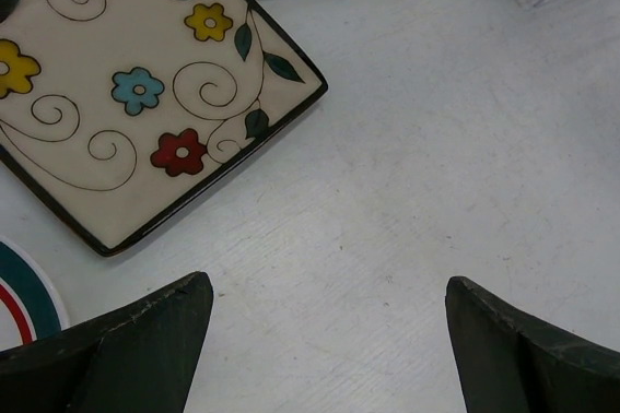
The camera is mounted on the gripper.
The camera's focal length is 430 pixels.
Looking at this photo, what's the depth of the cream floral plate at (147,79)? Answer in cm. -> roughly 31.1 cm
Do I correct left or right to get aligned with the cream floral plate at (147,79)? -> left
